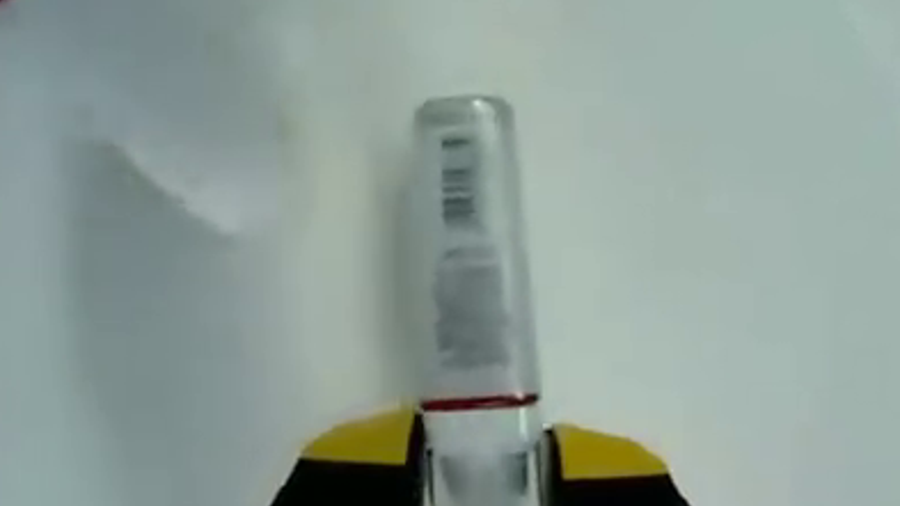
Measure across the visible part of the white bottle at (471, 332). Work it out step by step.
True size: about 2.7 cm
Endpoints: (415, 335), (534, 329)
Size in pixels = sqrt((534 - 415)^2 + (335 - 329)^2) = 119 px
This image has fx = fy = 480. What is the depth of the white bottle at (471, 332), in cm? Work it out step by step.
Depth = focal length * true size / size in pixels = 480 * 2.7 / 119 = 10.9 cm
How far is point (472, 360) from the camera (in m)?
0.10
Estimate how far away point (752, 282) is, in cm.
17.4
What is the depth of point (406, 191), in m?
0.16
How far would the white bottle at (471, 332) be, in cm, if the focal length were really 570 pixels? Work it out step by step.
Depth = focal length * true size / size in pixels = 570 * 2.7 / 119 = 12.9 cm
